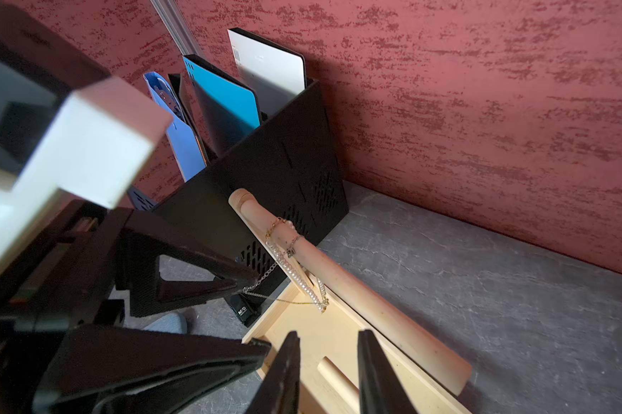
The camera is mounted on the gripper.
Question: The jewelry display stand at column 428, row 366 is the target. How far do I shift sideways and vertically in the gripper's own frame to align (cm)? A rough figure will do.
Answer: Move 6 centimeters right and 5 centimeters down.

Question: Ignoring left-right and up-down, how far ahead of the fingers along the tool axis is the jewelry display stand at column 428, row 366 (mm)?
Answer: 25 millimeters or so.

